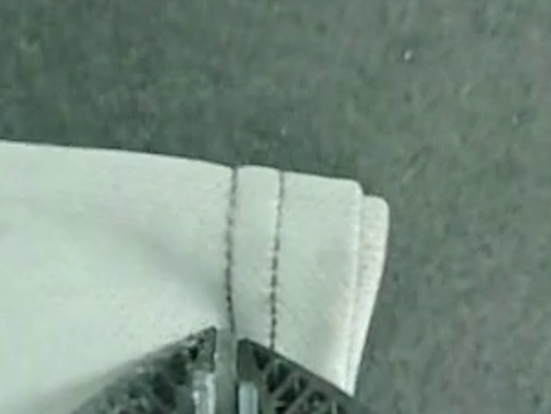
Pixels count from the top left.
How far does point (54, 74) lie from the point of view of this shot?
~13.0 centimeters

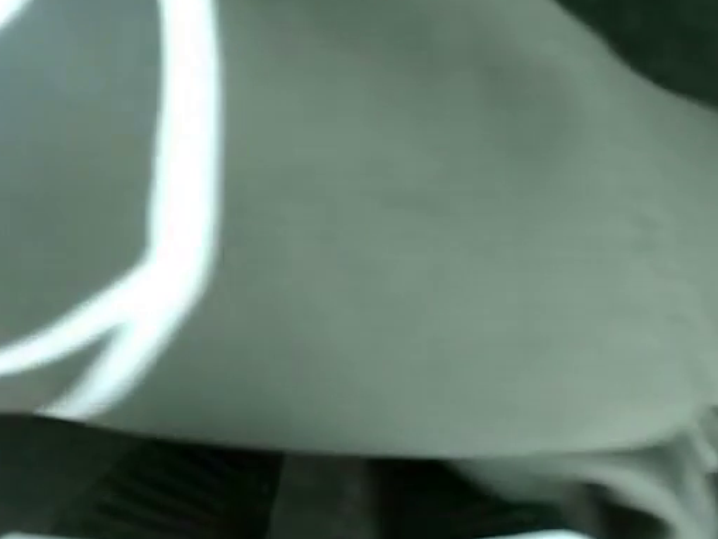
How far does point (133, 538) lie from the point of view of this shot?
~8.1 centimeters

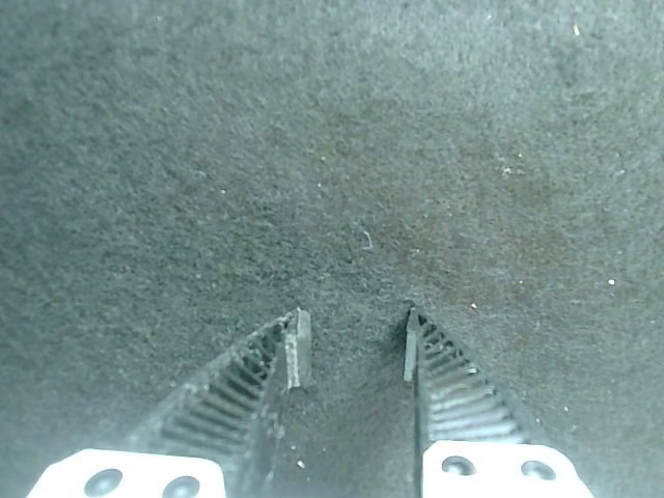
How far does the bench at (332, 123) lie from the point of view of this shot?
~13.0 centimeters

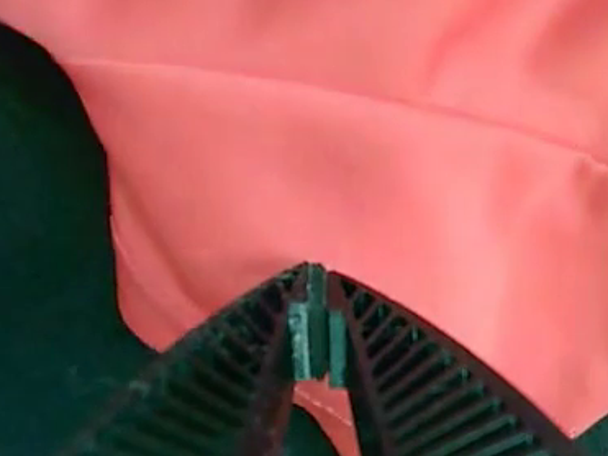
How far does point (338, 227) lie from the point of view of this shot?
~14.7 centimeters

